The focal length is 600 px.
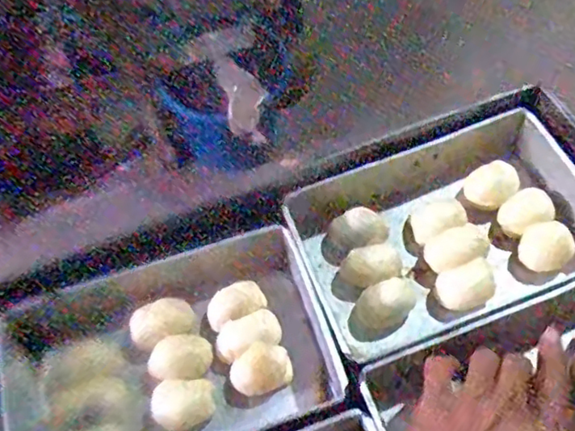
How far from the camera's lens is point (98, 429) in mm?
395

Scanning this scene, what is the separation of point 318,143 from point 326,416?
20.1cm

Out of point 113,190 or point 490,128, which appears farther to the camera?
point 490,128

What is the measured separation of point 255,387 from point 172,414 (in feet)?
0.190

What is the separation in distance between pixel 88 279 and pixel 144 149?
109 mm

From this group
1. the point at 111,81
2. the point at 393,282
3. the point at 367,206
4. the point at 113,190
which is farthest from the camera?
the point at 367,206

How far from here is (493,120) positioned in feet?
1.517

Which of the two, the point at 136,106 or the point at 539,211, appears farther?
the point at 539,211

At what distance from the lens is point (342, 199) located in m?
0.454

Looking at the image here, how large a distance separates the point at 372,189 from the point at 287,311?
11.6cm

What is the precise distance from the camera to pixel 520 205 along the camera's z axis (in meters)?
0.450

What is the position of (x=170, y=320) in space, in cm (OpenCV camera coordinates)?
(-8.4, 7.6, 43.5)

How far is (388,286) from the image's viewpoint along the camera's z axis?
42.1 centimetres

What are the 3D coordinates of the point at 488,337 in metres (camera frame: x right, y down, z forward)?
(0.126, 0.077, 0.373)

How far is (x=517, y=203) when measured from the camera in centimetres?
45.0

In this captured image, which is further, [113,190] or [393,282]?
[393,282]

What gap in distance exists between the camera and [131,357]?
1.390 ft

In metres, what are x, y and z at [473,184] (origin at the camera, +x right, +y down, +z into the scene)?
(0.146, -0.024, 0.466)

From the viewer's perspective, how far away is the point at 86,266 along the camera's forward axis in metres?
0.407

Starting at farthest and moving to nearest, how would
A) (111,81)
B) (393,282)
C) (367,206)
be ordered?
(367,206) → (393,282) → (111,81)

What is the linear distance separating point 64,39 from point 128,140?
10.4 centimetres

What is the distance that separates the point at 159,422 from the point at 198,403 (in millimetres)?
27

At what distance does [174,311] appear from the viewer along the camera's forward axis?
0.437m
